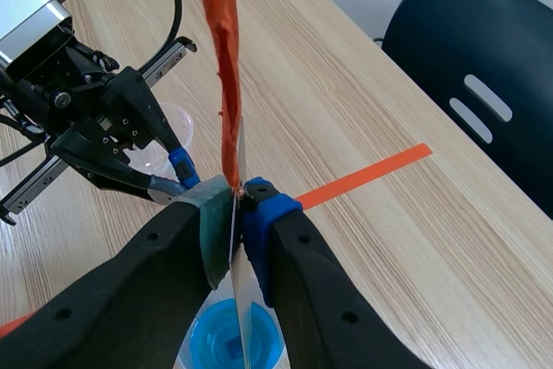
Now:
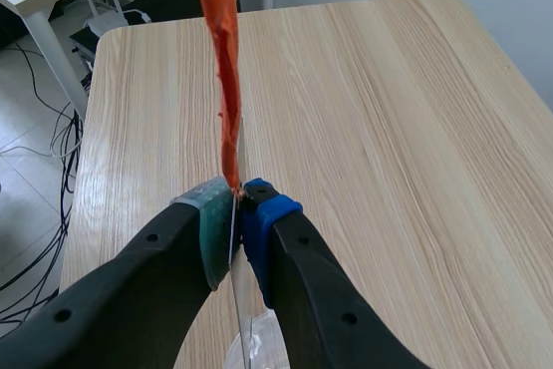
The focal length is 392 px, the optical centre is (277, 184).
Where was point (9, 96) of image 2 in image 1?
out of view
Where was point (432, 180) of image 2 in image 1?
[248, 47]
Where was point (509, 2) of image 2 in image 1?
out of view
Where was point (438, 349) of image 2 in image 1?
[262, 136]
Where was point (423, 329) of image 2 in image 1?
[251, 129]
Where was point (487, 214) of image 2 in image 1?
[286, 60]
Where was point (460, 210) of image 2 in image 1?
[269, 61]
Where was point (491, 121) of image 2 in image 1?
[285, 5]
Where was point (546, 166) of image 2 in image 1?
[323, 25]
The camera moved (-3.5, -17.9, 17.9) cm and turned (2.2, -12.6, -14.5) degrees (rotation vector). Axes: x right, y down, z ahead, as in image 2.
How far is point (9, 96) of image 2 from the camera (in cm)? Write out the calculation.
In image 1: out of view, so can't triangulate
Estimated depth: about 177.9 cm
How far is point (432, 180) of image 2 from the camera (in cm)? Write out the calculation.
In image 1: (248, 47)
Lens distortion: small
Corrected for the turn = (248, 47) rotated by (-2.2, 12.6, 14.5) degrees = (367, 69)
Shift in y = 69 - 180 = -111 px
Pixels from centre = 69 - 184 = -115 px
Depth = (focal length * move down - pixels from centre * move ahead) / shift = (392 * (-17.9) - (-115) * 17.9) / (-111) = (-7016.8 - (-2058.5)) / (-111) = -4958.3 / (-111) = 44.7 cm
